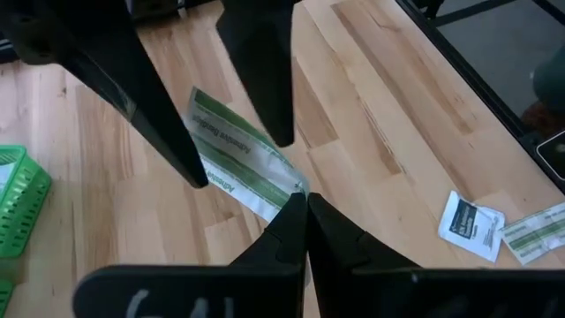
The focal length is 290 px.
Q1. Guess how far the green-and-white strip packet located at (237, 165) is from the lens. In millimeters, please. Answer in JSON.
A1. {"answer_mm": 117}

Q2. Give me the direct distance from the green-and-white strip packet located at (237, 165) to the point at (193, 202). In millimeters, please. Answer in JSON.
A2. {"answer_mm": 212}

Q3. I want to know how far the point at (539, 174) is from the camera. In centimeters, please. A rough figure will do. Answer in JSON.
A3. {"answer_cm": 30}

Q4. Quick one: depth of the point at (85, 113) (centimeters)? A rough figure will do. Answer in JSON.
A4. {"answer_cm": 37}

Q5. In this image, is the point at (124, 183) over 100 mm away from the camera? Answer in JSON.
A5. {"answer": true}

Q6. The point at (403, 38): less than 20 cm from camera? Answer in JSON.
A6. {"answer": false}

